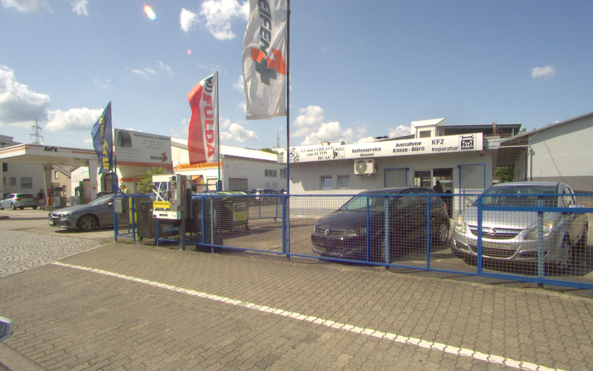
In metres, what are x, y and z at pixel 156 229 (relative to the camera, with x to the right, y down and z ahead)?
(-3.74, 1.13, 8.63)

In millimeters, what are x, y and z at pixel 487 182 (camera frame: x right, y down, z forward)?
(7486, -117, 12545)

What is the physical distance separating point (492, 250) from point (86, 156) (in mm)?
30771

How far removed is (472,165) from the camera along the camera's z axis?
1286 cm

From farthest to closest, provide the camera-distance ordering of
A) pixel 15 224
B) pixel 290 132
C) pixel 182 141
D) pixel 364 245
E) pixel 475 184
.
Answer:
pixel 182 141 → pixel 15 224 → pixel 475 184 → pixel 290 132 → pixel 364 245

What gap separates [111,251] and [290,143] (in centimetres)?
515

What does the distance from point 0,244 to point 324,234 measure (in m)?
9.40

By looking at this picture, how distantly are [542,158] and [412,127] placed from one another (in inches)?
2035

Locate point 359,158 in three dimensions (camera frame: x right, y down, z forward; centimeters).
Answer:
(285, -119, 1461)

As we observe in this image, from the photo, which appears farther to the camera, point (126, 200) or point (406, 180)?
point (406, 180)

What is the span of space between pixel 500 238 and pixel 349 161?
424 inches

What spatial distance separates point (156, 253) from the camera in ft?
23.8

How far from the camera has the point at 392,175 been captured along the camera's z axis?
14.5 meters

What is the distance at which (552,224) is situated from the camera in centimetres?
416

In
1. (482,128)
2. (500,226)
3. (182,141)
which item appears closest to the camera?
(500,226)

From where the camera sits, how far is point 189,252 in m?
7.34

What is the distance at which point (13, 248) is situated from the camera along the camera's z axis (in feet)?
28.1

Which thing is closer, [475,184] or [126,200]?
[126,200]

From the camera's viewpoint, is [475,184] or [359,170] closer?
[475,184]

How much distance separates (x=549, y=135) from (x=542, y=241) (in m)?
29.4

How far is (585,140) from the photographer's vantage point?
25693 millimetres

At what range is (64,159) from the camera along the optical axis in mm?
29064

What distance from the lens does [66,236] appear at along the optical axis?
10604 mm
